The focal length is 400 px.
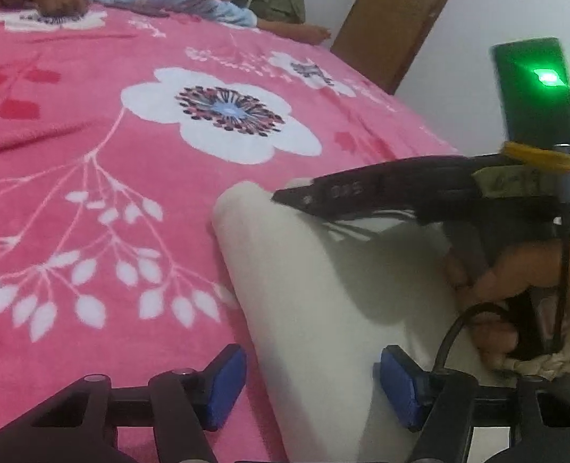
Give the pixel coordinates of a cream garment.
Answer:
[325, 303]

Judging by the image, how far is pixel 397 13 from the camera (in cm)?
195.9

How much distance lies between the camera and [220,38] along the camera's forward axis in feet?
2.452

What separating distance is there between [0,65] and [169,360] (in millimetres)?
388

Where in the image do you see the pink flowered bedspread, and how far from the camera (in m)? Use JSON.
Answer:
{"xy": [70, 165], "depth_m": 0.247}

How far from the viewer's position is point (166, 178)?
0.926ft

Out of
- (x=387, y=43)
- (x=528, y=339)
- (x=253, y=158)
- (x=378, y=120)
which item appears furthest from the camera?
(x=387, y=43)

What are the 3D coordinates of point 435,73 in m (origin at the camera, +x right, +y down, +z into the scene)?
(0.719, -0.786, 1.759)

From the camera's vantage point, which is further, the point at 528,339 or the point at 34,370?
the point at 528,339

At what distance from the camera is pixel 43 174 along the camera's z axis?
0.227 metres

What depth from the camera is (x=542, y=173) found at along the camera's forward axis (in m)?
0.133

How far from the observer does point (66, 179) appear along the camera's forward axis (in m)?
0.234

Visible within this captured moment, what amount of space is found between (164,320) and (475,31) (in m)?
1.949

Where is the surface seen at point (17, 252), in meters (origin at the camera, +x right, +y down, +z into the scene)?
(-0.135, 0.007, 0.170)

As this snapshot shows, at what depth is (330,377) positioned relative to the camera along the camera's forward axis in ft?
0.433

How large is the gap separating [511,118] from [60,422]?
217mm

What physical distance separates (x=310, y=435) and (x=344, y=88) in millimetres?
779

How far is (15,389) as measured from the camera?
0.118 meters

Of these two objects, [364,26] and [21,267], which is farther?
[364,26]
